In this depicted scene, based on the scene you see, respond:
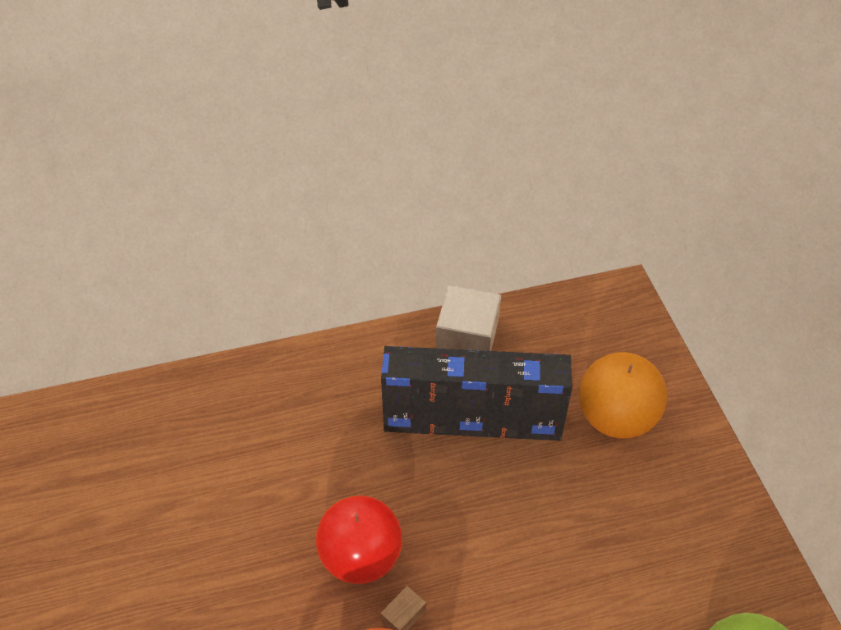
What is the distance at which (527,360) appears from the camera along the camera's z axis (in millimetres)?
874

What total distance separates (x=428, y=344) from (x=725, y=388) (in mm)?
976

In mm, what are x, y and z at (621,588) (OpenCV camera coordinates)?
(172, 234, 833)

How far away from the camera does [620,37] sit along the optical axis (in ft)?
8.123

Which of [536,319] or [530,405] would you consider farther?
[536,319]

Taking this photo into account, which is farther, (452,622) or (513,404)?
(513,404)

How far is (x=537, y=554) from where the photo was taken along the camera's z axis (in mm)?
853

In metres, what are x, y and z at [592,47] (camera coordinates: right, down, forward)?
(0.432, -0.671, 2.448)

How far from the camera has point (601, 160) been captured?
2.185 m

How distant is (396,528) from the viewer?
0.813 meters

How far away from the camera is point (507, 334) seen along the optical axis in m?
1.006

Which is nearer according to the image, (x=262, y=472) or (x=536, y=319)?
(x=262, y=472)

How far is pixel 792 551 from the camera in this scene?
2.802 ft

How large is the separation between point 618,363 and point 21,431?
0.568 meters

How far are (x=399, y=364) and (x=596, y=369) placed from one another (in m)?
0.183

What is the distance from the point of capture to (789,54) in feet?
7.975

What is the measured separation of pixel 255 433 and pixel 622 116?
159.7 cm
